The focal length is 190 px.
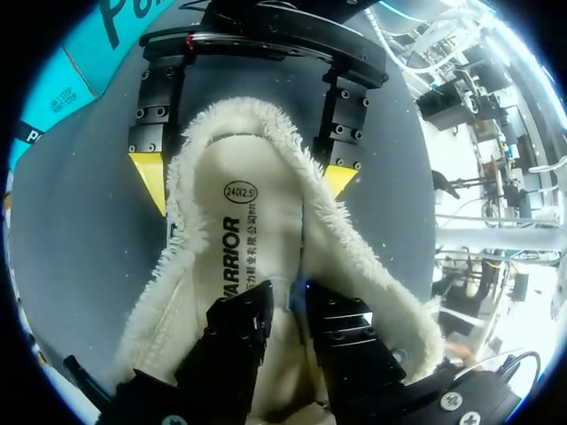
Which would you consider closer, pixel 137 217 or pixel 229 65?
pixel 137 217

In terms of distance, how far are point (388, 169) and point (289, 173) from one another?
111 mm

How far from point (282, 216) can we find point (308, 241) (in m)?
0.020

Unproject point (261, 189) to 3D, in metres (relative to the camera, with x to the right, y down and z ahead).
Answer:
(-0.014, -0.015, 0.098)

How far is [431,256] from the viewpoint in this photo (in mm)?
175

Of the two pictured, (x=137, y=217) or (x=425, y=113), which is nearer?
(x=137, y=217)

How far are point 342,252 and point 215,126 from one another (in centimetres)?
8.3

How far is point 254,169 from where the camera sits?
96 millimetres

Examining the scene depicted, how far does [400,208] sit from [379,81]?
0.121m

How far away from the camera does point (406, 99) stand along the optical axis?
0.182 meters

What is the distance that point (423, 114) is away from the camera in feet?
4.312

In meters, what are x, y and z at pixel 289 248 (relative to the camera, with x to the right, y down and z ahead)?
(0.000, 0.017, 0.104)

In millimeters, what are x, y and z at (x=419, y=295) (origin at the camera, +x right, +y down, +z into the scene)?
(154, 90, 167)

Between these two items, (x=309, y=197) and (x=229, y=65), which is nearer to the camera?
(x=309, y=197)

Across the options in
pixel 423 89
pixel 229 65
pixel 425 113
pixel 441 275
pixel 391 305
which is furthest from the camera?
pixel 425 113

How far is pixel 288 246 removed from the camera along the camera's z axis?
10.4 cm

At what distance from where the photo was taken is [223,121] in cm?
7.6

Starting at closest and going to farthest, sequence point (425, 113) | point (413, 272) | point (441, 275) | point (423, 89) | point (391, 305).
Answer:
point (391, 305) → point (413, 272) → point (441, 275) → point (423, 89) → point (425, 113)

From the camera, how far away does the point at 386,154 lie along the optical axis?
15.6 cm

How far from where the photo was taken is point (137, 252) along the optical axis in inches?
3.64

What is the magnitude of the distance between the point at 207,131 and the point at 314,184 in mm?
57

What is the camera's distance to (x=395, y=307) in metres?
0.063

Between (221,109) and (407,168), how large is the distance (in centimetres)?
18.3
